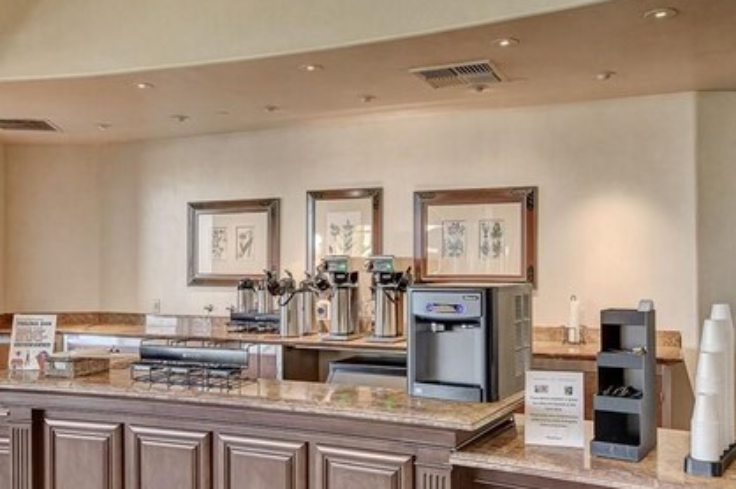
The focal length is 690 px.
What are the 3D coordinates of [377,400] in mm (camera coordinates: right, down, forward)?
(36, 609, 2666)

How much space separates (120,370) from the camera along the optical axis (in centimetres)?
334

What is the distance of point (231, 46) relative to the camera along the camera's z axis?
149 inches

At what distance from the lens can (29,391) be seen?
119 inches

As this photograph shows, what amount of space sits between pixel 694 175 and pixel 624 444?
9.99 feet

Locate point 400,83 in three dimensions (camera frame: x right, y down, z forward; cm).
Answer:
(20, -102, 440)

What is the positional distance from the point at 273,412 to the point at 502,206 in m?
3.11

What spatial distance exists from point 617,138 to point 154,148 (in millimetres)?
4048

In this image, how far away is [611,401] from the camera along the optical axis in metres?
2.30

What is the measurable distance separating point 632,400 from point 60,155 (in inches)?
229

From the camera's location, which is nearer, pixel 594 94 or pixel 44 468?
pixel 44 468

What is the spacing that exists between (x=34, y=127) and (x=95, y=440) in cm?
359

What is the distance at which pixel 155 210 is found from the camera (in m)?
6.41

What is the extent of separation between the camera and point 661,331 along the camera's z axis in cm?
481

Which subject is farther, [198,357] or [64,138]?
[64,138]

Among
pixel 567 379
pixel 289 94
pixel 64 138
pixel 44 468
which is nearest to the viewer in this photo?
pixel 567 379

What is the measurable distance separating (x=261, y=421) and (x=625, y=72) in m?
3.05

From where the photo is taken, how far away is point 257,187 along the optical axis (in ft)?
19.9

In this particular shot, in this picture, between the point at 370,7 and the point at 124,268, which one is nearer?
the point at 370,7

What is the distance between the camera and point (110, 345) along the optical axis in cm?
567

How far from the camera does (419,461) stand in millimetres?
2446

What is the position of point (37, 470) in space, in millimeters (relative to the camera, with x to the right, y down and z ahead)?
(-1509, 1034, 3042)

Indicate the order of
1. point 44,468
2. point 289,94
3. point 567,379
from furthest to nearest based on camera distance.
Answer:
point 289,94 > point 44,468 > point 567,379
